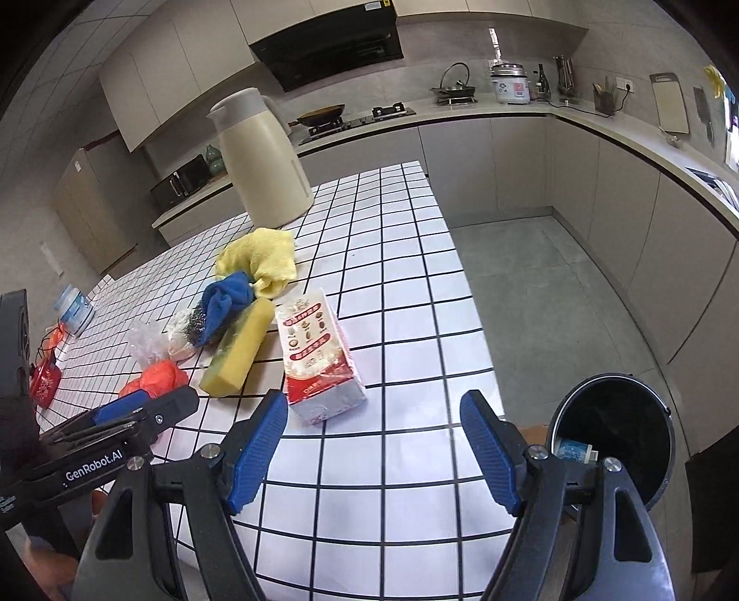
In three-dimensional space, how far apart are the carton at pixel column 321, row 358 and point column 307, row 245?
~0.242 metres
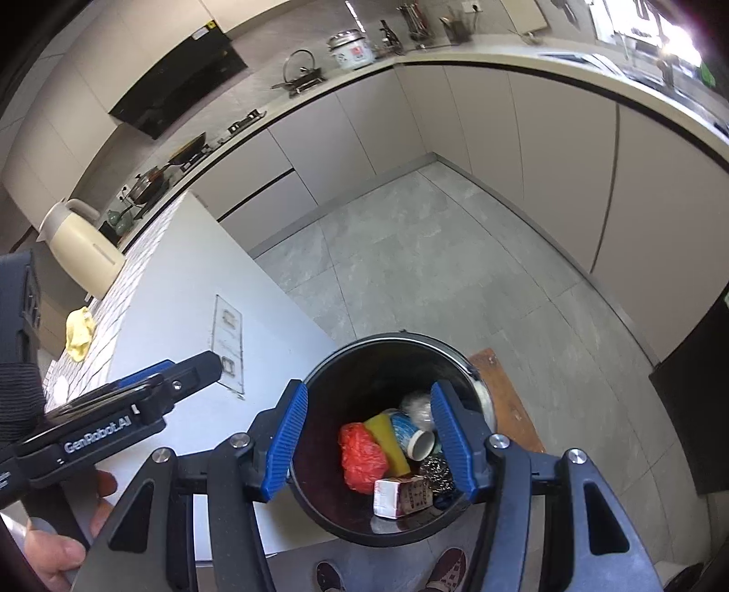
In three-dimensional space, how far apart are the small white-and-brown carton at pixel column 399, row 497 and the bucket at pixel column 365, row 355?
~0.188 metres
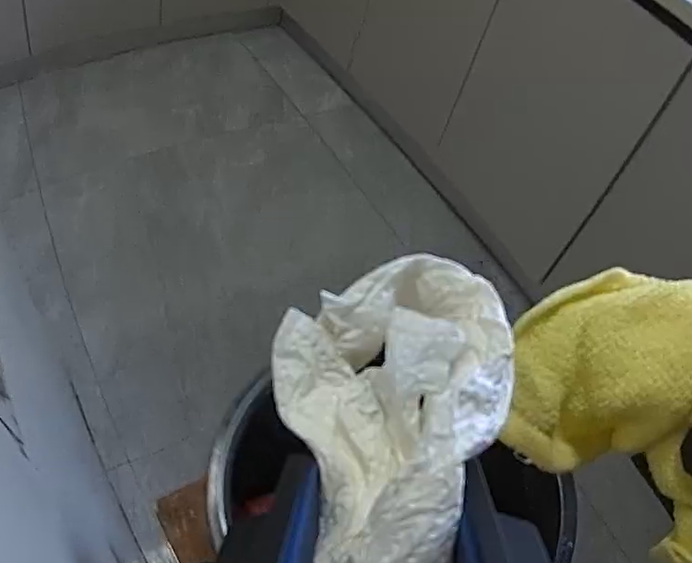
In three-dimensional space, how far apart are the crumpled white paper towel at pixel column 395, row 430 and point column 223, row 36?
~2.026 metres
